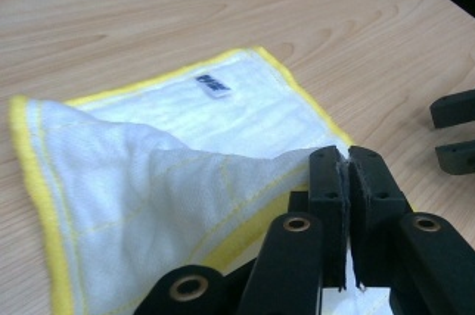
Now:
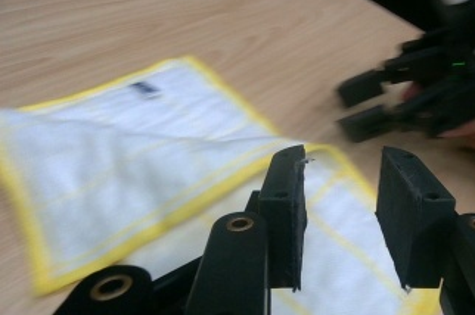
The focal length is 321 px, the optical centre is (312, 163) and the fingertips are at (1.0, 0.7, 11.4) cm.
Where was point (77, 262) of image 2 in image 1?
out of view
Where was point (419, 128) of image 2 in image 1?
out of view
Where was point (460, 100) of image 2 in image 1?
out of view
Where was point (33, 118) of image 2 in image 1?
[85, 113]
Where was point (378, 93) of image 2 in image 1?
out of view
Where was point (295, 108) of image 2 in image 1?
[378, 122]
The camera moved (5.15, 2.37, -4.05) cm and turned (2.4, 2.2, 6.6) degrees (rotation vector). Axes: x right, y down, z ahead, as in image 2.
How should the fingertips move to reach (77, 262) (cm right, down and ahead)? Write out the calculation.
In image 1: out of view, so can't triangulate
Depth by eye ≈ 16.6 cm
Right of the camera ≈ -12.3 cm
Down from the camera ≈ 5.2 cm
Offset = (right, down, depth) − fingertips = (-12.3, 5.2, 16.6) − (1.0, 0.7, 11.4) = (-13.3, 4.5, 5.2) cm
Between the fingers? no
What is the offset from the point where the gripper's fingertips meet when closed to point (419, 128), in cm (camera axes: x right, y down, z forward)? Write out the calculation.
In image 1: out of view, so can't triangulate
Depth by eye ≈ 22.4 cm
Right of the camera = (x − centre x) × depth ÷ focal length = (419 − 312) × 22.4 ÷ 321 = 7.5 cm
Down from the camera = (y − centre y) × depth ÷ focal length = (128 − 163) × 22.4 ÷ 321 = -2.4 cm
Offset = (right, down, depth) − fingertips = (7.5, -2.4, 22.4) − (1.0, 0.7, 11.4) = (6.5, -3.1, 11.0) cm
Between the fingers? no
